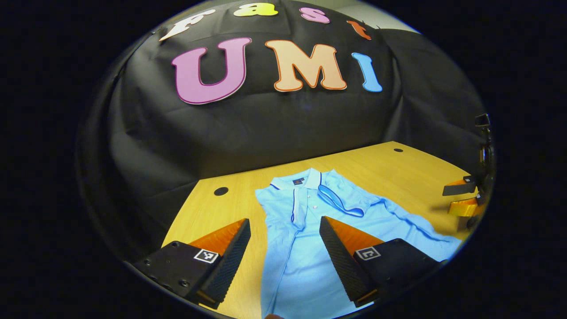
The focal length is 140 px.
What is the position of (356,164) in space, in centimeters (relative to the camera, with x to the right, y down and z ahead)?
(27.7, 0.8, 48.6)

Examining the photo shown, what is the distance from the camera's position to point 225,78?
40.2 cm

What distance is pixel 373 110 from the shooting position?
568 millimetres

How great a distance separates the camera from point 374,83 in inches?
19.77

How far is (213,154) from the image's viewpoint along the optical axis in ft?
1.692

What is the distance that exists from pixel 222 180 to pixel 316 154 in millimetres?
412

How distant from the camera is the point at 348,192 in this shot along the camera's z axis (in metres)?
0.337

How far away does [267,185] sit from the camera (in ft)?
1.490

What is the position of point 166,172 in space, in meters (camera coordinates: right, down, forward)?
(-0.505, 0.048, 0.458)

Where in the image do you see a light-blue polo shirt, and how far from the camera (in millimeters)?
(310, 248), 212 millimeters

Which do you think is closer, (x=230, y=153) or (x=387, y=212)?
(x=387, y=212)

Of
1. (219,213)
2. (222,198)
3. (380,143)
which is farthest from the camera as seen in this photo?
(380,143)

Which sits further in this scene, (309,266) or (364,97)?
(364,97)

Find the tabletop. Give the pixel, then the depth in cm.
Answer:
[398,164], 42.3 cm

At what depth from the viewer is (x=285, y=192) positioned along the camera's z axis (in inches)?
15.85

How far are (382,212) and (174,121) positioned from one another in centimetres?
75.0

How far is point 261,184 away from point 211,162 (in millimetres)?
241

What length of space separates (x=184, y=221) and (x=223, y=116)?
42.5 cm

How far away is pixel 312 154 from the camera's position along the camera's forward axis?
1.989 ft
